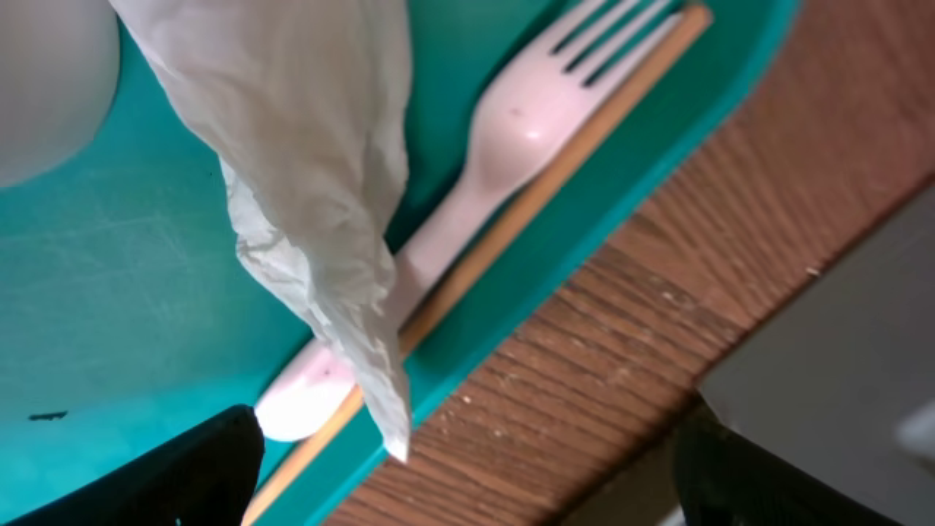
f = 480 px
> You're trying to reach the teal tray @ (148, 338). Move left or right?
Left
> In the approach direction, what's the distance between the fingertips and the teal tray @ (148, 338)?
1.4 in
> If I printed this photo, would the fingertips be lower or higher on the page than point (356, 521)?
Higher
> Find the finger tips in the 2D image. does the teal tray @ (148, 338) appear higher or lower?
Higher
